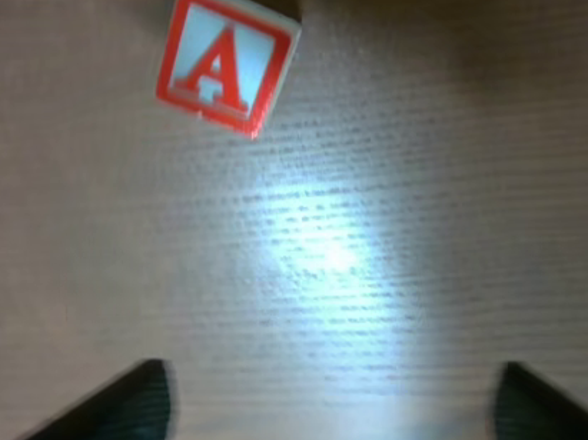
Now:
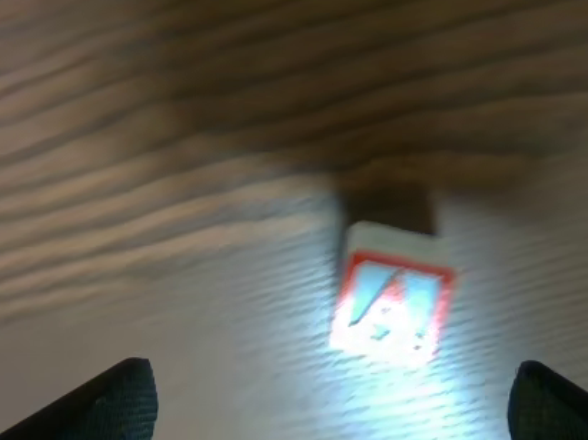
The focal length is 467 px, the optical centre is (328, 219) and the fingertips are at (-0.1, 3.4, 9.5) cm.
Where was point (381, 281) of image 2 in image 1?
[212, 33]
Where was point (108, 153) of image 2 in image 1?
out of view
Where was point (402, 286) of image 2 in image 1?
[234, 42]
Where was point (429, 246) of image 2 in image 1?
[277, 16]
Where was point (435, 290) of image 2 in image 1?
[270, 53]
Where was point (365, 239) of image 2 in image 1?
out of view
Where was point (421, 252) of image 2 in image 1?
[262, 13]
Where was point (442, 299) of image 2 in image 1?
[277, 64]
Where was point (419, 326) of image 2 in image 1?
[249, 92]
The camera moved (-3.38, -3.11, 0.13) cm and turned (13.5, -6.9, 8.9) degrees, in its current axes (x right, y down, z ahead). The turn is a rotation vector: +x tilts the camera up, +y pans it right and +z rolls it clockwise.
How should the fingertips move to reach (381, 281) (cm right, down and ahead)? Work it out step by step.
Match in image 1: (212, 33)
Lens distortion: small
With the camera's turn undone = (212, 33) rotated by (-13.5, 6.9, -8.9) degrees = (258, 168)
Parallax in x = 258 - 381 = -123 px
Pixels from centre = 258 - 328 = -70 px
Depth = (focal length * move right - pixels from centre * move ahead) / parallax = (467 * (-3.38) - (-70) * 0.13) / (-123) = (-1578.46 - (-9.1)) / (-123) = -1569.36 / (-123) = 12.8 cm
Right of the camera = (x - centre x) * depth / focal length = (381 - 328) * 12.8 / 467 = 1.5 cm
Down from the camera = (y - centre y) * depth / focal length = (281 - 219) * 12.8 / 467 = 1.7 cm
Offset = (right, down, depth) - fingertips = (1.5, 1.7, 12.8) - (-0.1, 3.4, 9.5) = (1.6, -1.7, 3.3) cm
Between the fingers? no
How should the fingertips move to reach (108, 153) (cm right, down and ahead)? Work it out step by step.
Match in image 1: out of view, so can't triangulate
Estimated depth ≈ 15.5 cm
Right of the camera = (x - centre x) * depth / focal length = (108 - 328) * 15.5 / 467 = -7.3 cm
Down from the camera = (y - centre y) * depth / focal length = (153 - 219) * 15.5 / 467 = -2.2 cm
Offset = (right, down, depth) - fingertips = (-7.3, -2.2, 15.5) - (-0.1, 3.4, 9.5) = (-7.2, -5.6, 6.0) cm
Between the fingers? no
